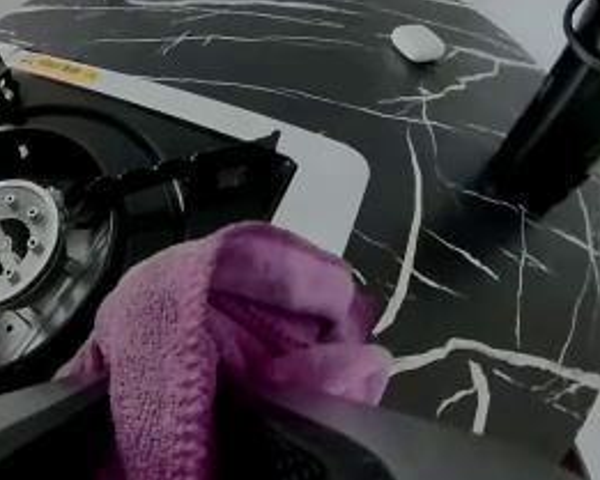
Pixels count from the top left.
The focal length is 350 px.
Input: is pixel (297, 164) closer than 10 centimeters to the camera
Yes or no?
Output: No.
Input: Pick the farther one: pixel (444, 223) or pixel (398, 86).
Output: Pixel (398, 86).
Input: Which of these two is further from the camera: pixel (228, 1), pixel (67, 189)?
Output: Pixel (228, 1).
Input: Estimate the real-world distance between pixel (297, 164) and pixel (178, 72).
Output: 22.3 centimeters.
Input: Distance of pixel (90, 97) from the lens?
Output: 16.4 centimeters.
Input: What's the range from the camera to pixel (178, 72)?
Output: 30.4 centimeters.
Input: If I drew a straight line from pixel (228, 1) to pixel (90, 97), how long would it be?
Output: 32.3 centimeters.
